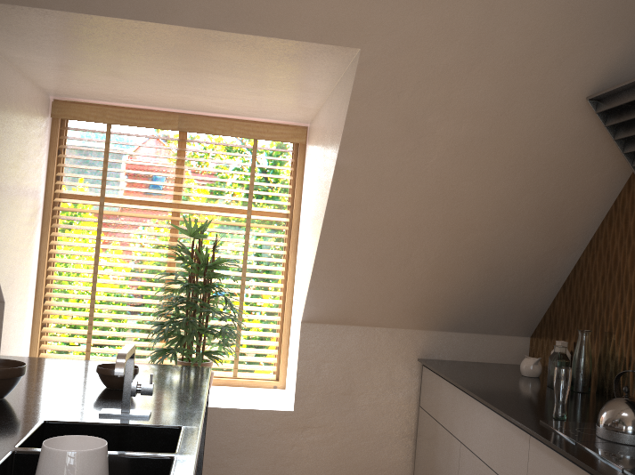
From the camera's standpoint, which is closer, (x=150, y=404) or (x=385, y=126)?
(x=150, y=404)

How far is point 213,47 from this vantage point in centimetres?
299

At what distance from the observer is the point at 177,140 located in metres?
4.60

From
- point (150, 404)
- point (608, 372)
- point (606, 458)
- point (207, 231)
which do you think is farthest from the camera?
point (207, 231)

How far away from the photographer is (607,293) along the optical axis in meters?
3.41

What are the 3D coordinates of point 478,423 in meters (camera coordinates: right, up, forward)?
(0.65, -0.76, 3.17)

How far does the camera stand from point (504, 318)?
4.12 meters

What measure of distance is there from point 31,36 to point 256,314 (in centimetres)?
221

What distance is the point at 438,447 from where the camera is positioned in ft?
12.2

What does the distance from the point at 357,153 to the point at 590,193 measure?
41.4 inches

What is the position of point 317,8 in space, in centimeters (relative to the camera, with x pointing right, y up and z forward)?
(0, 78, 267)

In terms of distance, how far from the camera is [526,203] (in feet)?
11.2

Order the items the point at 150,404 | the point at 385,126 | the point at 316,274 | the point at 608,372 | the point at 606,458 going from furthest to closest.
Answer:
the point at 316,274, the point at 608,372, the point at 385,126, the point at 150,404, the point at 606,458

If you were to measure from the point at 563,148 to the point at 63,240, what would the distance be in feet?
9.52

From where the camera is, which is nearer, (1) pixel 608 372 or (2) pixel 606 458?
(2) pixel 606 458

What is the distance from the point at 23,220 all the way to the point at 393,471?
2328mm

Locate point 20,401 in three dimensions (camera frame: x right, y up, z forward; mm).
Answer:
(-925, -512, 2532)

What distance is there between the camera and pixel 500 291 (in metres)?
3.92

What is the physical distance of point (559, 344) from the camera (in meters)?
3.71

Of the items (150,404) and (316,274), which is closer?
(150,404)

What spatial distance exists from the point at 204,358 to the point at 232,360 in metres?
0.16

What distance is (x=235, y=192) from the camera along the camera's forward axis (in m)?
4.76

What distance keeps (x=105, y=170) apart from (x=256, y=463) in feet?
6.02
